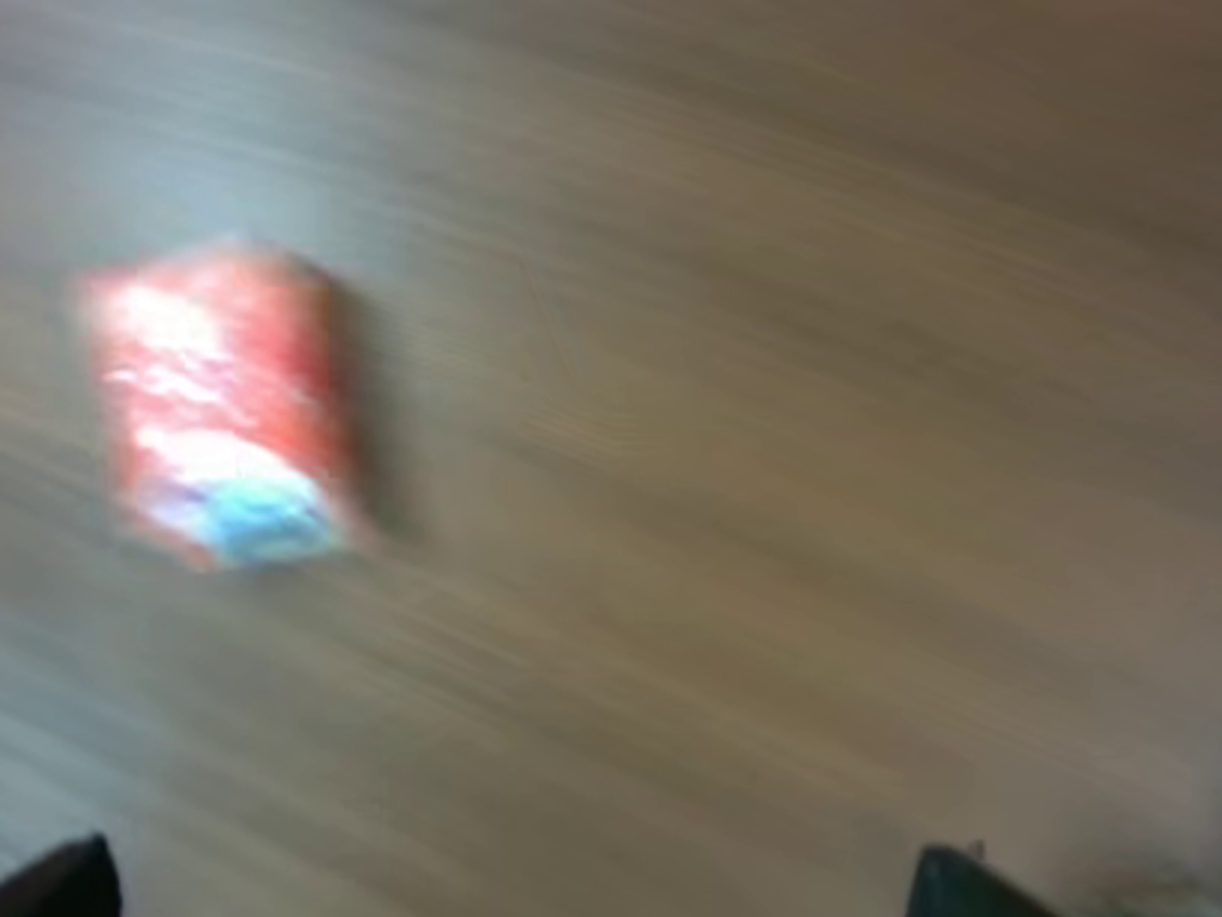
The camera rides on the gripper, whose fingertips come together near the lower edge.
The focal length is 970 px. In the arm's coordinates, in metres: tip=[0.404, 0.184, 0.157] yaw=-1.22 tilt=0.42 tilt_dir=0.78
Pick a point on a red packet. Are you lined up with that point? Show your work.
Red packet: at (204, 318)
Spot straight below the gripper: (627, 634)
Offset right in the picture: about -0.107 m
Offset up in the picture: about 0.082 m
Picture right, in the arm's axes = (cos(yaw), sin(yaw)) = (cos(-1.22), sin(-1.22)) = (0.344, -0.939)
Picture up, in the arm's axes = (-sin(yaw), cos(yaw)) = (0.939, 0.344)
Move = offset right * picture right + offset up * picture up = -0.107 * (0.344, -0.939) + 0.082 * (0.939, 0.344) = (0.040, 0.129) m
New position = tip + move = (0.404, 0.184) + (0.040, 0.129) = (0.444, 0.313) m
Distance to move = sqrt(0.040^2 + 0.129^2) = 0.135 m
Lined up (within 0.02 m)? 0.135 >= 0.02, so no
